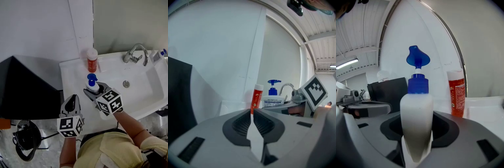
**Question:** Please tell me the depth of the pump bottle @ 416,112 as seen from the camera. Give it in centimeters.
**Answer:** Around 5.5 cm

**Question:** Would you say the spot at 399,91 or the spot at 458,56 is farther from the camera?
**Answer:** The spot at 399,91

**Question:** What's the camera's distance to the spot at 384,79 (centimeters)?
**Answer:** Around 77.3 cm

**Question:** How long would a straight line from the spot at 384,79 to the pump bottle @ 416,112 be (centimeters)?
**Answer:** Around 96.5 cm

**Question:** Depth to the spot at 404,64, please. Give it in centimeters.
**Answer:** Around 51.2 cm

**Question:** distance camera the spot at 447,57
Give it in centimeters.
**Answer:** Around 22.6 cm

